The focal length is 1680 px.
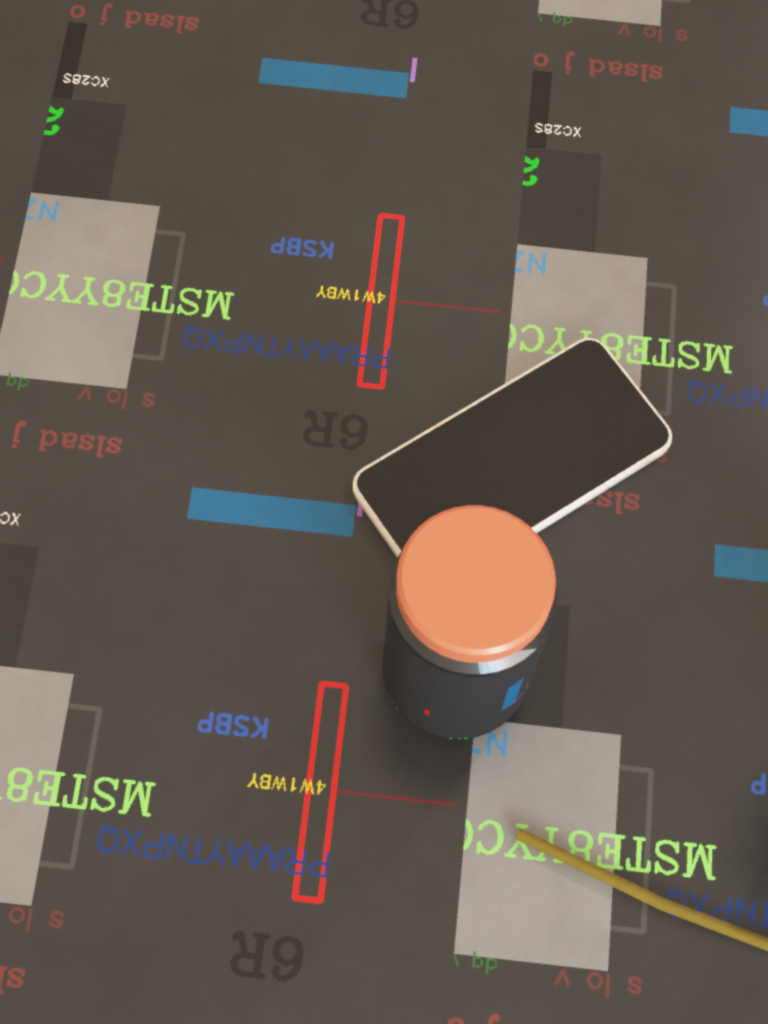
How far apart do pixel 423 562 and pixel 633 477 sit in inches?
8.12

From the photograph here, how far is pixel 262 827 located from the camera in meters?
0.810

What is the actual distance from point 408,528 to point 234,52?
316 mm

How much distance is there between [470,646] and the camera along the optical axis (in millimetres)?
704

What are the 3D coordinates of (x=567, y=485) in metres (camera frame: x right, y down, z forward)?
(0.095, -0.014, 0.872)

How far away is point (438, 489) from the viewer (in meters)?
0.870

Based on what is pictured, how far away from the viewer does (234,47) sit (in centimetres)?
98.0

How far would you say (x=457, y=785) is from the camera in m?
0.820

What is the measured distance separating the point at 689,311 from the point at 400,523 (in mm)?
205

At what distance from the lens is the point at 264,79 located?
3.191ft

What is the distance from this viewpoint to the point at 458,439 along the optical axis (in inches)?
34.67

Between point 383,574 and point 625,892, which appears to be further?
point 383,574

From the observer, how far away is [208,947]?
788 mm

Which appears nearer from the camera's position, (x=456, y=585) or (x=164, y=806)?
(x=456, y=585)

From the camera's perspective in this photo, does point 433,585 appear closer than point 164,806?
Yes

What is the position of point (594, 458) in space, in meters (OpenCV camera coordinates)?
(0.110, -0.028, 0.879)
